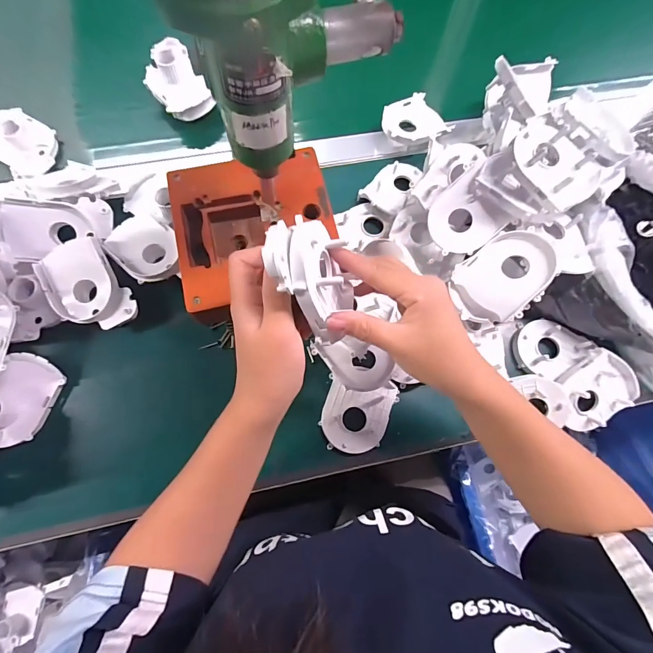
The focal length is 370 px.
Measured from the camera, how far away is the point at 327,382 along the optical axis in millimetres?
380

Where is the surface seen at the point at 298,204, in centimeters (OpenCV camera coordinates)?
(-2.8, -12.0, 35.9)

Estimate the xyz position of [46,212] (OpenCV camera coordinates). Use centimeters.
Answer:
(-28.7, -11.7, 37.4)

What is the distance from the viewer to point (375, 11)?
21.6cm

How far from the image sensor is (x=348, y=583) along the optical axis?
229mm

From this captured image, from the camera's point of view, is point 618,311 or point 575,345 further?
point 575,345

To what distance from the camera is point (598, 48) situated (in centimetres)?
74.1

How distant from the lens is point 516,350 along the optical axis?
395 mm

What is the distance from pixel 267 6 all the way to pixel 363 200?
28.2cm

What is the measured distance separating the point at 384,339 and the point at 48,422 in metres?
0.339

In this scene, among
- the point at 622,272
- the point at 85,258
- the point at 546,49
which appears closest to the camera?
the point at 622,272

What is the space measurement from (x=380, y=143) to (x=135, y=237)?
32.2cm

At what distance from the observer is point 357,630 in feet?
0.666

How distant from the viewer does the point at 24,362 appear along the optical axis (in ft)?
1.160

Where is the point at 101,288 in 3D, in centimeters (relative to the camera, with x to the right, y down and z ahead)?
(-23.1, -3.9, 37.5)

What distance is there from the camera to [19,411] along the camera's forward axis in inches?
13.48

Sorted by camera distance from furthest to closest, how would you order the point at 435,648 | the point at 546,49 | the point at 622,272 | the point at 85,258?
the point at 546,49 → the point at 85,258 → the point at 622,272 → the point at 435,648

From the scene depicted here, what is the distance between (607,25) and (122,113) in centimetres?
90.4

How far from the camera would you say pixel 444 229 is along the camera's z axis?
14.34 inches

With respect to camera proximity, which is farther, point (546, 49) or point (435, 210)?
point (546, 49)

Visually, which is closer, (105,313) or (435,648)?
(435,648)

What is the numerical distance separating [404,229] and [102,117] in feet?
1.313

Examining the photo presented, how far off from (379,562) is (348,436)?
12.4 cm
